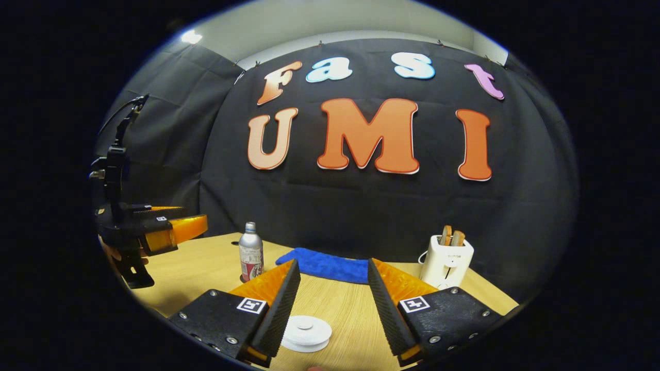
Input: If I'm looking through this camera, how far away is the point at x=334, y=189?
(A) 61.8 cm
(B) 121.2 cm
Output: (A) 61.8 cm
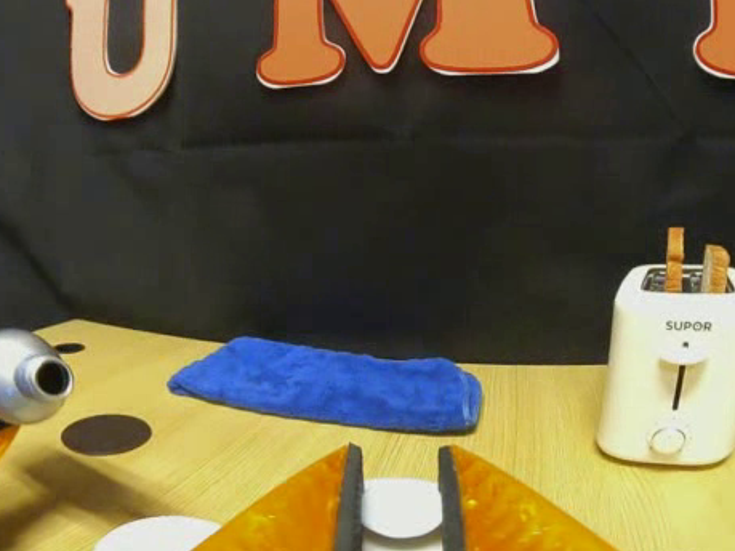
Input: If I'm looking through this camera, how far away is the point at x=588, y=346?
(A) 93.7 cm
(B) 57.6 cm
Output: (B) 57.6 cm
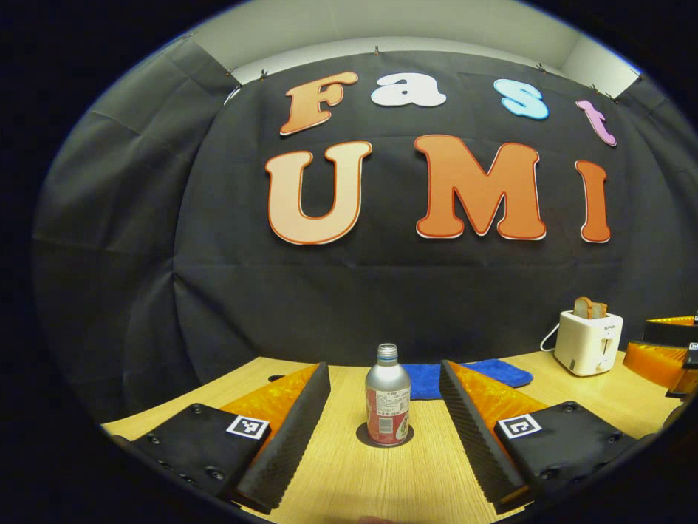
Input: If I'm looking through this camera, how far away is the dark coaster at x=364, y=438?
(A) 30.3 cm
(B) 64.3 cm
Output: (A) 30.3 cm
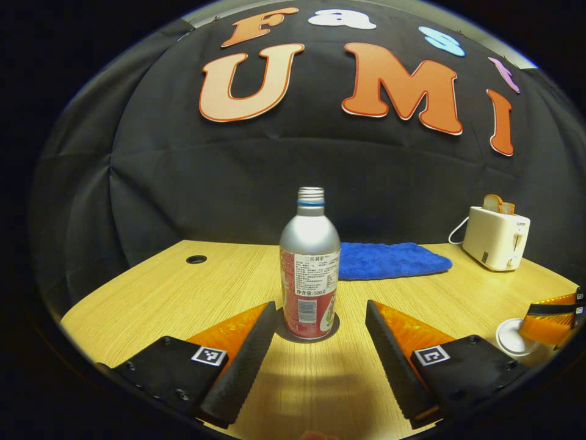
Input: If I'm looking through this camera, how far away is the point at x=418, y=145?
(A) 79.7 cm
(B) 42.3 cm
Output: (B) 42.3 cm
